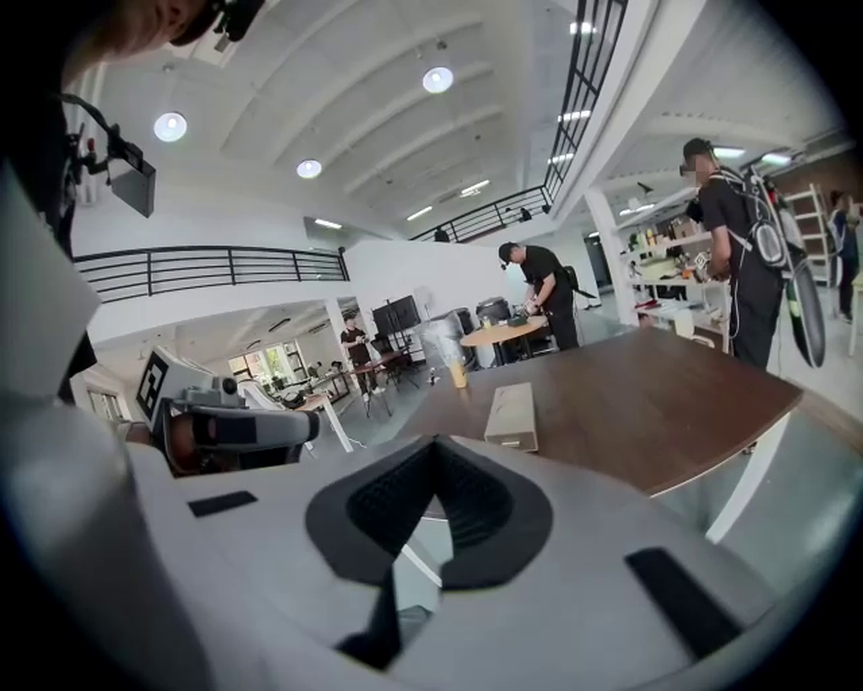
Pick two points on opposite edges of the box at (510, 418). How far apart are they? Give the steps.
Real size ≈ 12.2 cm
Edges: (486, 421), (535, 416)
Apparent size = √((535 - 486)² + (421 - 416)²) = 49 px
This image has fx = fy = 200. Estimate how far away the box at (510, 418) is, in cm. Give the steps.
Distance = focal length × real size / apparent size = 200 × 12.2 / 49 = 49.8 cm
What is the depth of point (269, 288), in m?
3.14
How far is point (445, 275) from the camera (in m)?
4.18
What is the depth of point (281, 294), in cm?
334.7
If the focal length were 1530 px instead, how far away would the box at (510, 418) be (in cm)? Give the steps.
Distance = focal length × real size / apparent size = 1530 × 12.2 / 49 = 380.9 cm
